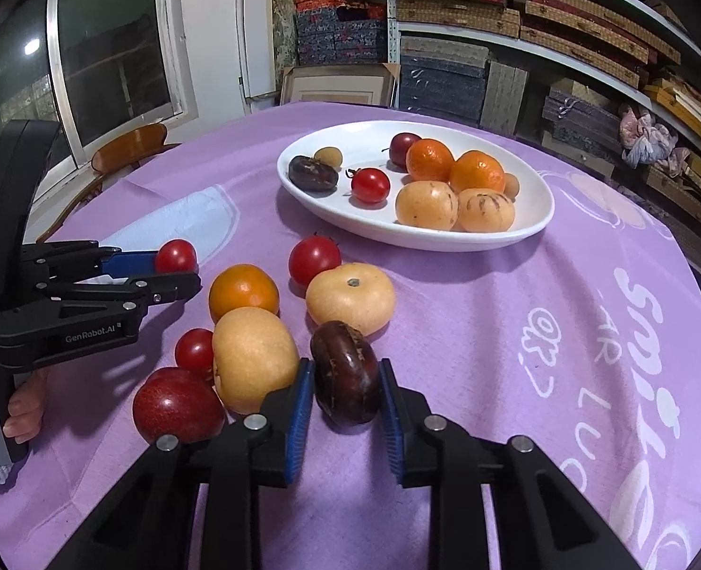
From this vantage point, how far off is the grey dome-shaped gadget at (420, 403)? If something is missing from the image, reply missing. missing
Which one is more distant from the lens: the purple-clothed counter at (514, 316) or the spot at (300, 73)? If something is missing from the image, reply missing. I'd go with the spot at (300, 73).
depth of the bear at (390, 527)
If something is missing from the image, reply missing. missing
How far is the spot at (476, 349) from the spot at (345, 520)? Around 0.108 metres.
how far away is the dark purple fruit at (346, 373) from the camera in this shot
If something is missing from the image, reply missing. I'd estimate 0.103 metres.
